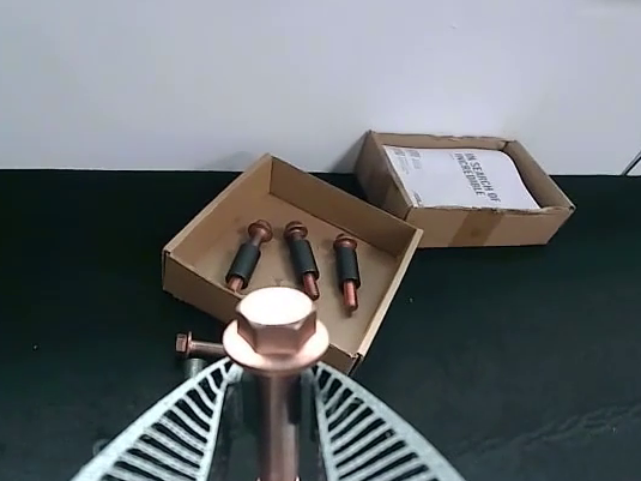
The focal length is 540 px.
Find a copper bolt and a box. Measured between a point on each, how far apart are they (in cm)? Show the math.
Copper bolt: pixel (276, 338), depth ≈ 11.1 cm
Box: pixel (452, 226), depth ≈ 54.1 cm
Difference in the image plane ≈ 15.6 cm
Depth difference = 54.1 - 11.1 = 43.0 cm
Distance = sqrt(difference in the image plane^2 + depth difference^2) = sqrt(15.6^2 + 43.0^2) = 45.7 cm
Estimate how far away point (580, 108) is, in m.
0.661
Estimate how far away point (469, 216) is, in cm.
54.0
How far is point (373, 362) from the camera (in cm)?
42.3
